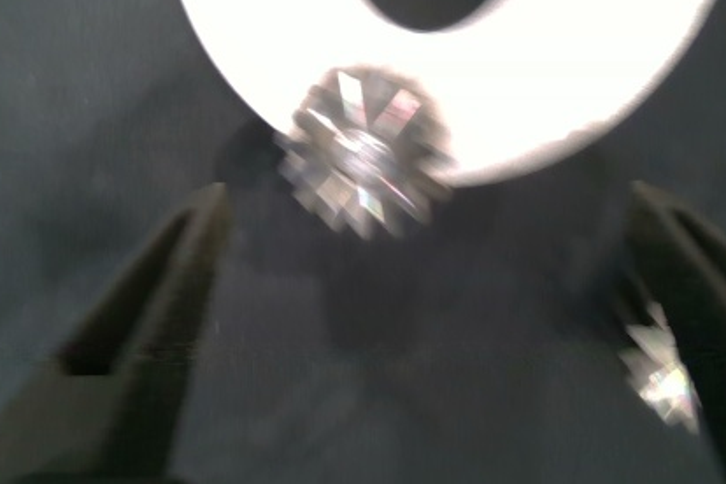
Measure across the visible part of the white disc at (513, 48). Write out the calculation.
True span ≈ 13.4 cm
Opposite edges: (206, 48), (684, 48)
Span in the image = 684 − 206 = 478 px
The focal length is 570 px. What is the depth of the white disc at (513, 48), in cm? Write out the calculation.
Depth = focal length × true span / span in the image = 570 × 13.4 / 478 = 16.0 cm
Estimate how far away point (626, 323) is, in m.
0.204
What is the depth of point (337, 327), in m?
0.212
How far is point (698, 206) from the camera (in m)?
0.182
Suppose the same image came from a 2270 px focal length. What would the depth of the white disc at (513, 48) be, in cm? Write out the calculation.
Depth = focal length × true span / span in the image = 2270 × 13.4 / 478 = 63.6 cm
